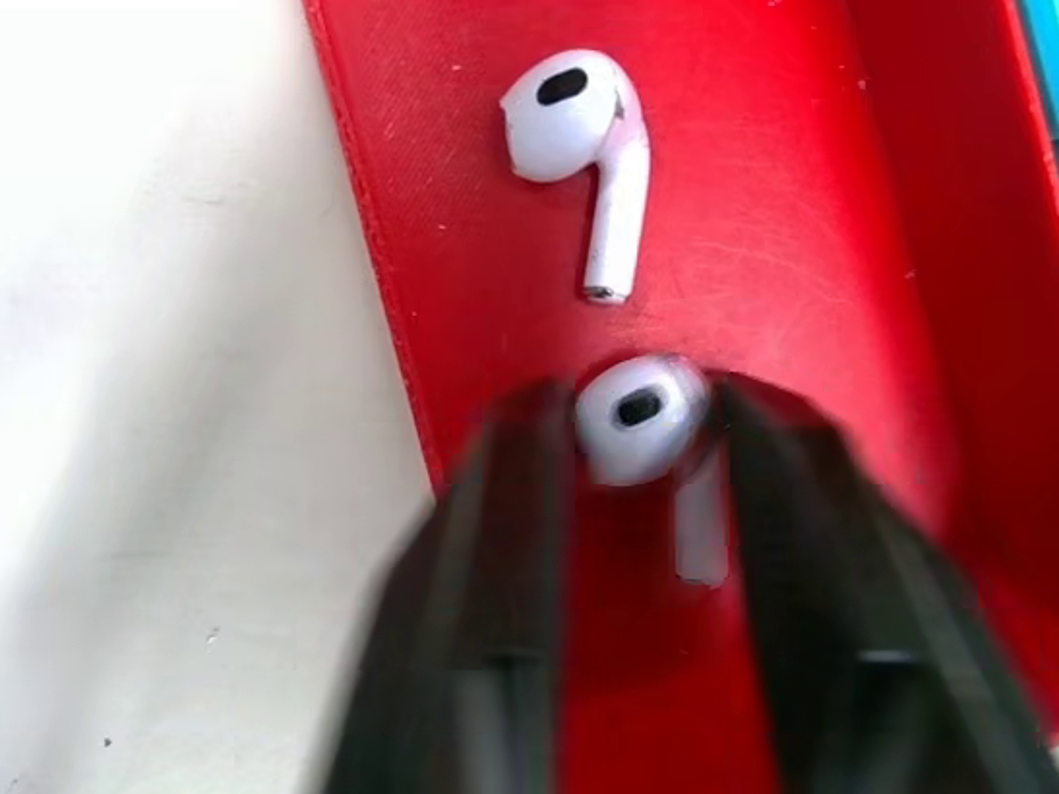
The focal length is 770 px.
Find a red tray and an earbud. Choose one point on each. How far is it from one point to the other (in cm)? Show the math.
Red tray: pixel (862, 246), depth ~ 11.5 cm
Earbud: pixel (574, 115), depth ~ 10.0 cm
Difference across the image ~ 4.5 cm
Depth difference = 11.5 - 10.0 = 1.5 cm
Straight-line distance = sqrt(difference across the image**2 + depth difference**2) = sqrt(4.5**2 + 1.5**2) = 4.7 cm
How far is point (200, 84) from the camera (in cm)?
10.5
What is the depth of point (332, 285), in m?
0.106
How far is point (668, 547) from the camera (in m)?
0.107
